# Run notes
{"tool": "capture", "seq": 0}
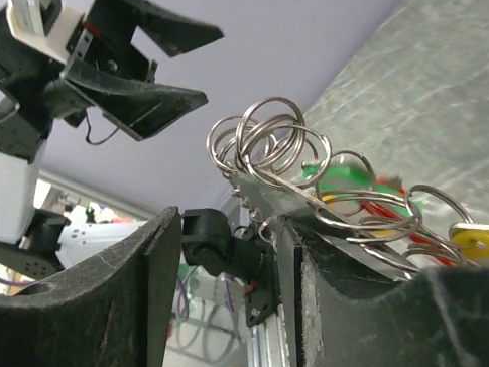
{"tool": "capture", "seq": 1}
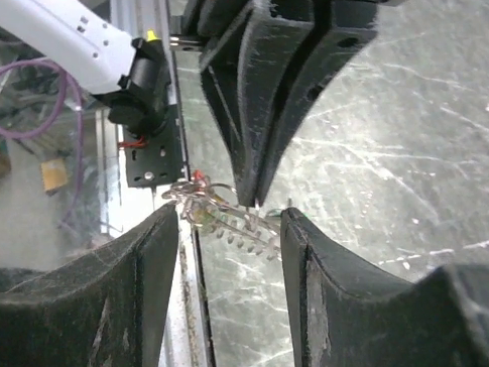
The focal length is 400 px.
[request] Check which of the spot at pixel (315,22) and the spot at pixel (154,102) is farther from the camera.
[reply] The spot at pixel (154,102).
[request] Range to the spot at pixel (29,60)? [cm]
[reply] Roughly 61.6cm.
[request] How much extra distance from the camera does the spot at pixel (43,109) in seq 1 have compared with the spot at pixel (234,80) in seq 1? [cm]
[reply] Roughly 39.3cm.
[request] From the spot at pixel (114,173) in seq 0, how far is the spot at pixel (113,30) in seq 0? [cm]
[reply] Roughly 56.7cm.
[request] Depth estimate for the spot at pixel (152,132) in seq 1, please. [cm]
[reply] Roughly 54.4cm.
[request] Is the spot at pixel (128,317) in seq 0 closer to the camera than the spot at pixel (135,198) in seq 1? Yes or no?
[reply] Yes.
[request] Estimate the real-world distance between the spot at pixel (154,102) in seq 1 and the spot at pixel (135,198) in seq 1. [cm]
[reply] Roughly 15.0cm.
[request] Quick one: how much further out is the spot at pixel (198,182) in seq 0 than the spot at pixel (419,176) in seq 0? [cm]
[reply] Roughly 48.2cm.
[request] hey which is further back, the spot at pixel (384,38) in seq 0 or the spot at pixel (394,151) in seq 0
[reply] The spot at pixel (384,38) in seq 0.
